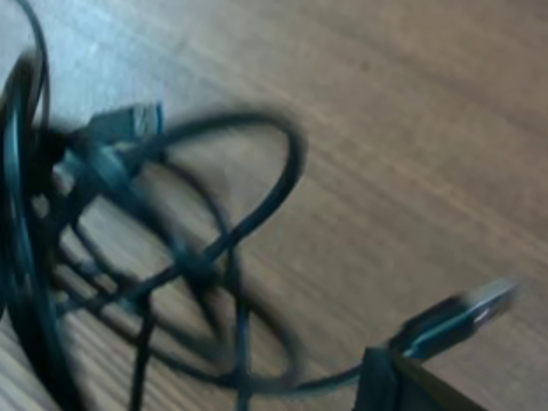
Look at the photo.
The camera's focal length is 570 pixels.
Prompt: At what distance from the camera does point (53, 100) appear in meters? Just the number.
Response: 0.279

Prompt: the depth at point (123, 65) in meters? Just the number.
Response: 0.280

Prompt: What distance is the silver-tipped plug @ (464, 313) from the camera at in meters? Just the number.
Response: 0.256

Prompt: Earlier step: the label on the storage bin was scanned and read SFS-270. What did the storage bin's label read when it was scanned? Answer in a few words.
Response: SFS-270

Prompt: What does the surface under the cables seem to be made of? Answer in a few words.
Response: Wood or wood-look laminate

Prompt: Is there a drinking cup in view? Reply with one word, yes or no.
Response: No

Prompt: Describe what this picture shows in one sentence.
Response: A blurry close-up shows a tangle of dark cables with plugs lying on a brown surface with a streaky grain.

